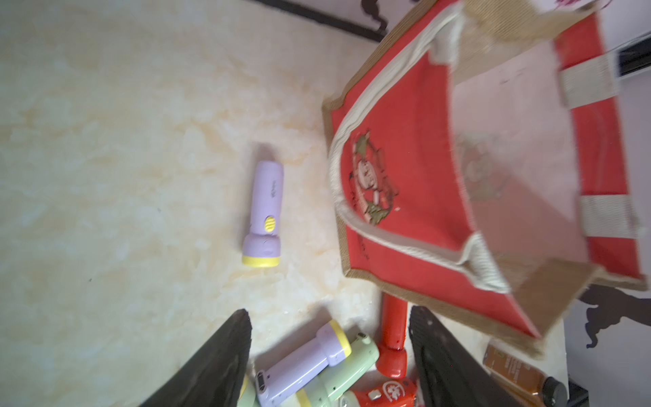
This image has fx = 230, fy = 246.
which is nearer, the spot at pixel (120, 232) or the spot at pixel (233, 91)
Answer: the spot at pixel (120, 232)
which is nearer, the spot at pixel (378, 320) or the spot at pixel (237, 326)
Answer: the spot at pixel (237, 326)
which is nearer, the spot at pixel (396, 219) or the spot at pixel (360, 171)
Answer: the spot at pixel (396, 219)
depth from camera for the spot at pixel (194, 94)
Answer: roughly 28.5cm
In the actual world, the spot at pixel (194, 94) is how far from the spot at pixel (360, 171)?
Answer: roughly 22.6cm
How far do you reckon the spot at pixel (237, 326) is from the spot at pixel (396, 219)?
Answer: roughly 16.5cm
